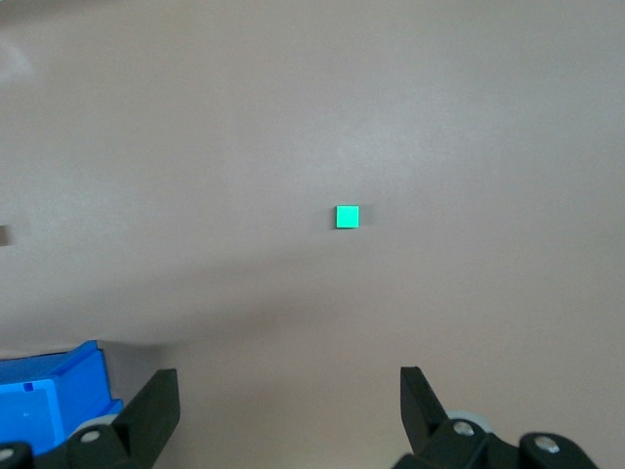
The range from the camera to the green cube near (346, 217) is twenty-four inches.
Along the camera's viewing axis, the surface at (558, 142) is twenty-five inches out.
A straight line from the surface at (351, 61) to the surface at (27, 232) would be twenty-five inches long.
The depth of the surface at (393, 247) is twenty-six inches.
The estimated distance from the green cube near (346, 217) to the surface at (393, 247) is four inches.
